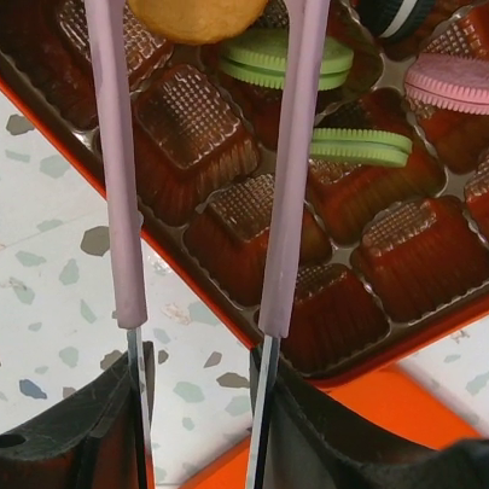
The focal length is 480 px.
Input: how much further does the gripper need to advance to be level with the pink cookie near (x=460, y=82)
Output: 0.061 metres
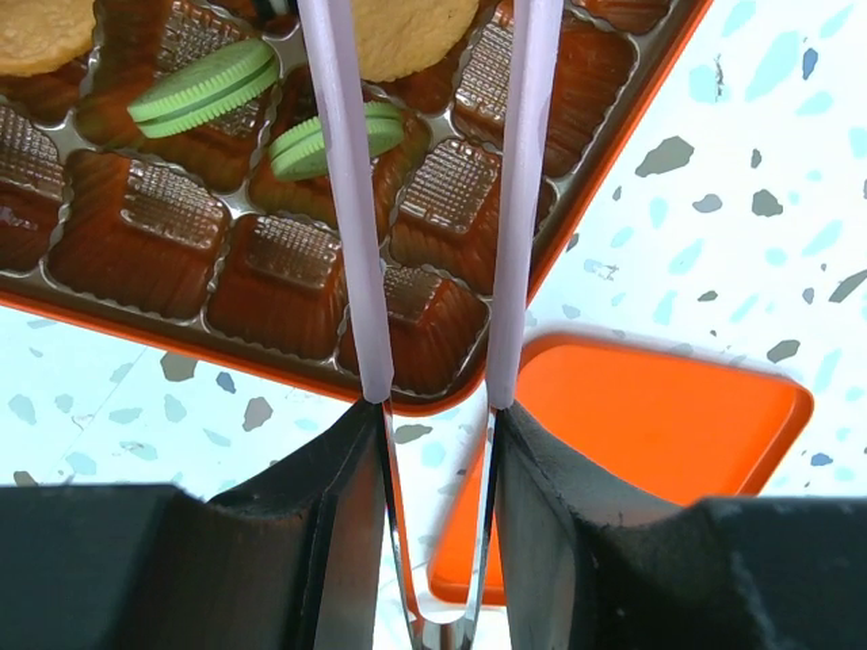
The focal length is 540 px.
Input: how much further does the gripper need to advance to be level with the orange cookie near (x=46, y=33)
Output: 0.063 metres
